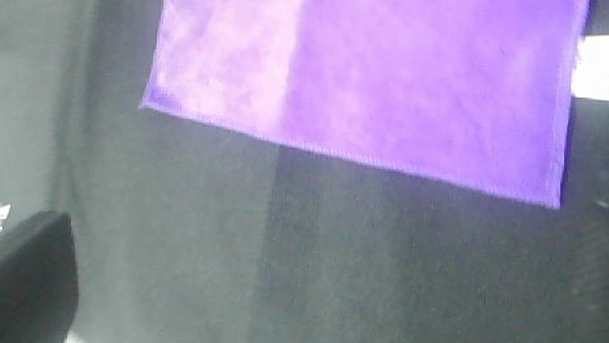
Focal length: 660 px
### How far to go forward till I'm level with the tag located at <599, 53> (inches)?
The along-axis distance from the fingertips to the tag located at <599, 53> works out to 6.1 in.

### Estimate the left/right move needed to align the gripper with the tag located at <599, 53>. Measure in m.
The horizontal offset in the image from the tool tip to the tag located at <599, 53> is 0.117 m right.

